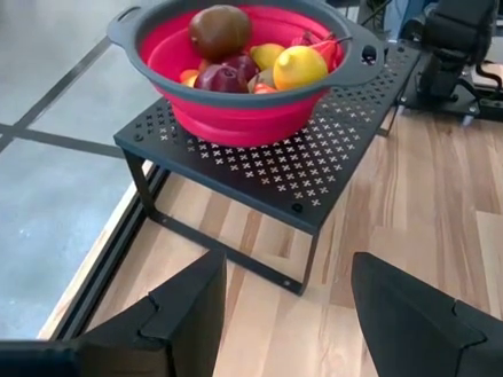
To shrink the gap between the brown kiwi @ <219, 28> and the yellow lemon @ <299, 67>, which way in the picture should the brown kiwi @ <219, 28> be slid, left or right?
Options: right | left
right

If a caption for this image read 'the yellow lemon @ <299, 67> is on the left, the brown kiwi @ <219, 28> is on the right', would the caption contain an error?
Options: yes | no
yes

